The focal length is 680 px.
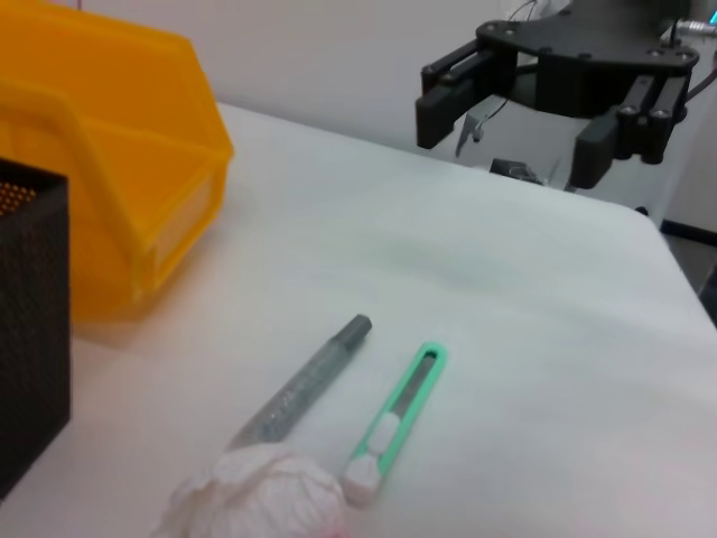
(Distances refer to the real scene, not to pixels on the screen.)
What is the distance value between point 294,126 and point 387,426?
0.417m

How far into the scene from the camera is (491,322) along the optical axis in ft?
1.390

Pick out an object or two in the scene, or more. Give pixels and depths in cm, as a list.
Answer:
- art knife [396,417]: 32.5 cm
- glue [299,385]: 32.2 cm

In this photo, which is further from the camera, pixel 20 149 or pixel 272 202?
pixel 272 202

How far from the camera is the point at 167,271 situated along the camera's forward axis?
1.120 feet

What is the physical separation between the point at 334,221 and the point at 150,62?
0.172m

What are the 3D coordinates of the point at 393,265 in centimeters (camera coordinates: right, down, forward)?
(2.9, -0.4, 46.3)

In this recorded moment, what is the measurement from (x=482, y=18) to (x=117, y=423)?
1.666ft

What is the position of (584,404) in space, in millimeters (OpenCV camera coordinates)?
(126, 71, 370)

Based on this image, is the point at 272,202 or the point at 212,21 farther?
the point at 212,21

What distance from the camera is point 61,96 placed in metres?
0.271

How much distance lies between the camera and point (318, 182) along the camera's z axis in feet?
1.837

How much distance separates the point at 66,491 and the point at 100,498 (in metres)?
0.013

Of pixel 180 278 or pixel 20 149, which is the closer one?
pixel 20 149

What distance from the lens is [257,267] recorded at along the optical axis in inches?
16.66

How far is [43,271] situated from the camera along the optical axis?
0.232 meters

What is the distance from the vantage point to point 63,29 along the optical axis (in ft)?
1.270

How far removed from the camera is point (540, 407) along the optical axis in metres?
0.360
